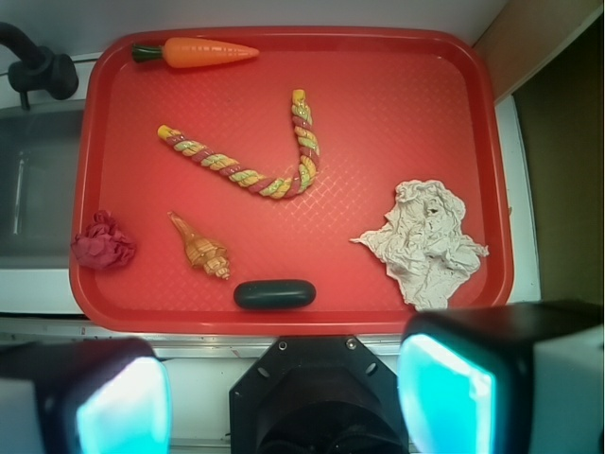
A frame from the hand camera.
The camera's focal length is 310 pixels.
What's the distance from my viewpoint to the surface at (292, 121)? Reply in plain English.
Close to 302 mm.

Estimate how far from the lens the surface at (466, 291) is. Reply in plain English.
284 mm from the camera.

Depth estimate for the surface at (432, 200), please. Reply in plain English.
The camera is 289 mm from the surface at (432, 200).

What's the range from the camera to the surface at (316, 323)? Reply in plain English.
The surface at (316, 323) sits about 269 mm away.

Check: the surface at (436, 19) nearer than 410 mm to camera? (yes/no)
Yes.

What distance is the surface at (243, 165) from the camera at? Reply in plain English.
It's roughly 287 mm from the lens.

